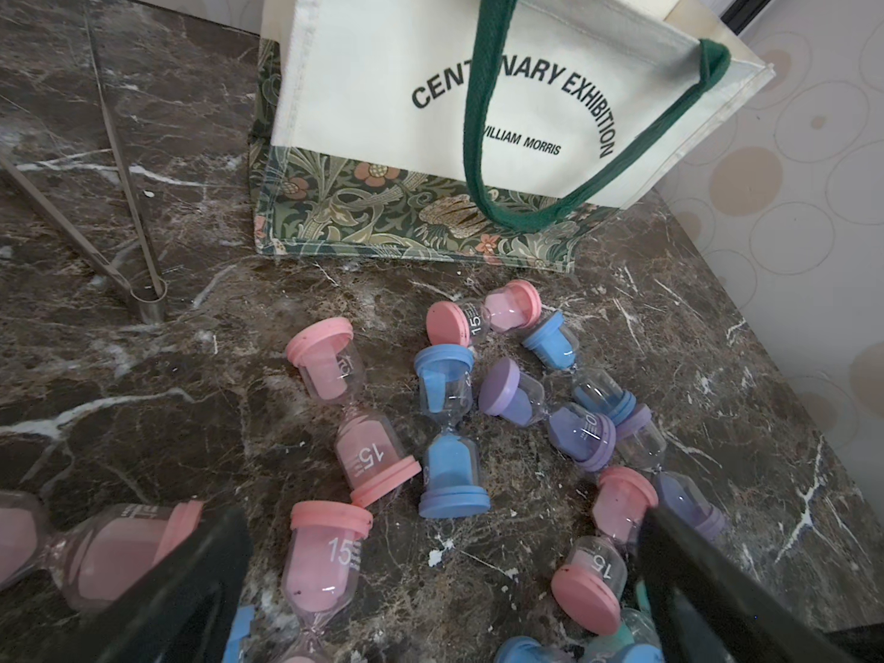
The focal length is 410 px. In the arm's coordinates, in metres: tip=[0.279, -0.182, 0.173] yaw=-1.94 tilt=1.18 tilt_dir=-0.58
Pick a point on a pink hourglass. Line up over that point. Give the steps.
Pink hourglass: pixel (328, 559)
Spot straight below the gripper: (314, 580)
Error right in the image ≈ 0.005 m
Error up in the image ≈ 0.008 m
Image right, in the arm's axes = (cos(yaw), sin(yaw)) = (cos(-1.94), sin(-1.94)) = (-0.361, -0.933)
Image up, in the arm's axes = (-sin(yaw), cos(yaw)) = (0.933, -0.361)
Move = error right × image right + error up × image up = 0.005 × (-0.361, -0.933) + 0.008 × (0.933, -0.361) = (0.006, -0.008) m
New position = tip + move = (0.279, -0.182) + (0.006, -0.008) = (0.285, -0.190) m
Length of the move = √(0.006² + (-0.008)²) = 0.010 m
Lined up before moving (within 0.02 m)? 0.010 < 0.02, so yes
